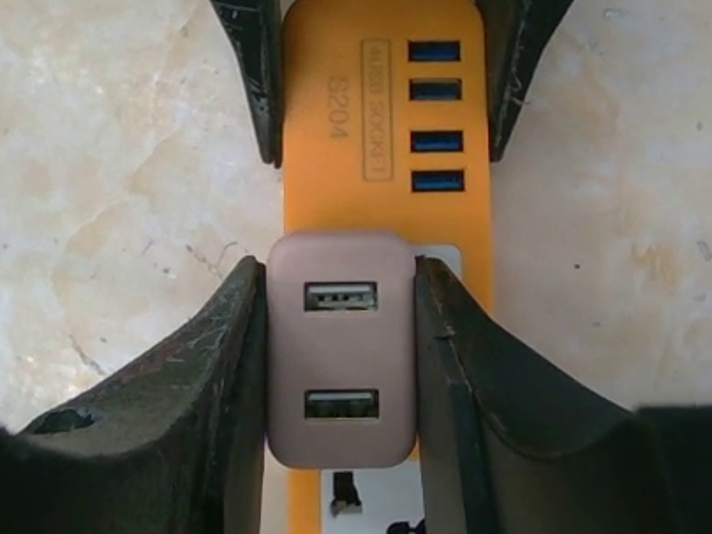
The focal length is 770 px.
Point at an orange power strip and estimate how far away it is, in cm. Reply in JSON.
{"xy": [385, 78], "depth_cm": 17.9}
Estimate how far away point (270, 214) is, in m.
0.208
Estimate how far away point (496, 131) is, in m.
0.183
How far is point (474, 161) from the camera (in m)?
0.180
